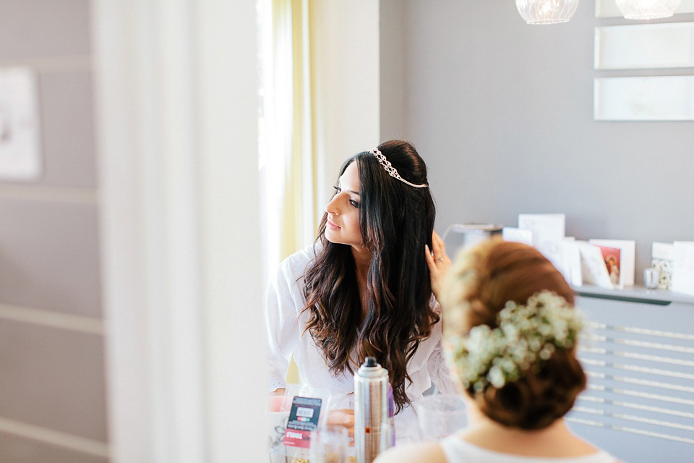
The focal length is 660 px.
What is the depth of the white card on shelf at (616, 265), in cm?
313.1
